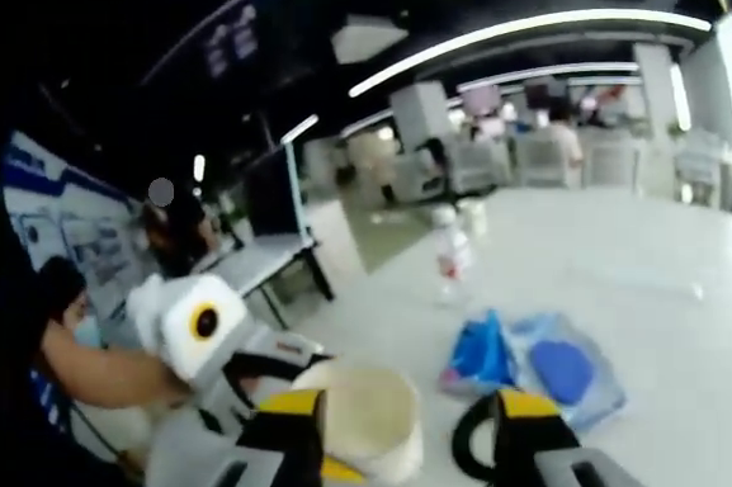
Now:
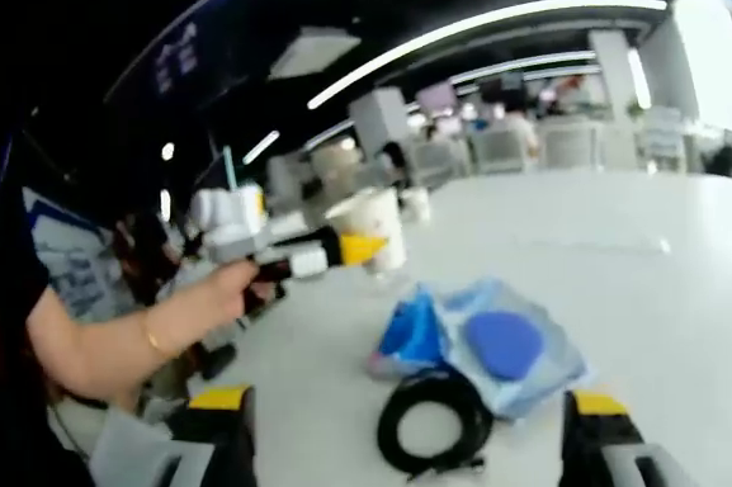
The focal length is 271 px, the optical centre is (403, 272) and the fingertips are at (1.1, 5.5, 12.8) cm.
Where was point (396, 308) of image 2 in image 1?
[464, 327]
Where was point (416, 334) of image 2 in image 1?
[489, 356]
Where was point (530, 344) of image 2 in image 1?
[584, 373]
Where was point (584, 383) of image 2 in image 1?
[625, 412]
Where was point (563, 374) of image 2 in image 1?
[609, 403]
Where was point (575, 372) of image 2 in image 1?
[618, 401]
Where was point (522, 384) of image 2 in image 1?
[577, 409]
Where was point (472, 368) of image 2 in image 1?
[538, 391]
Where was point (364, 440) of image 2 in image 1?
[439, 450]
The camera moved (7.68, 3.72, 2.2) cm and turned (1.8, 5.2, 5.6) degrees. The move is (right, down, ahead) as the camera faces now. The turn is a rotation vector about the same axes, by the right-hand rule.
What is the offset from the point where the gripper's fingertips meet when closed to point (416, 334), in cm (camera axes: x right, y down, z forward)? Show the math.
In image 1: (489, 356)
Lens distortion: too large to triangulate
Estimated depth ≈ 30.5 cm
Right of the camera = (x - centre x) · depth / focal length = (416 - 403) · 30.5 / 271 = 1.5 cm
Down from the camera = (y - centre y) · depth / focal length = (334 - 272) · 30.5 / 271 = 7.0 cm
Offset = (right, down, depth) - fingertips = (1.5, 7.0, 30.5) - (1.1, 5.5, 12.8) = (0.4, 1.5, 17.7) cm
Is that point where the fingertips would close? no
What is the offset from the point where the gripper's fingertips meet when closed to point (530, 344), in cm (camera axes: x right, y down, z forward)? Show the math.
In image 1: (584, 373)
Lens distortion: too large to triangulate
Estimated depth ≈ 25.3 cm
Right of the camera ≈ 13.3 cm
Down from the camera ≈ 7.5 cm
Offset = (right, down, depth) - fingertips = (13.3, 7.5, 25.3) - (1.1, 5.5, 12.8) = (12.2, 2.0, 12.5) cm
Is that point where the fingertips would close? no
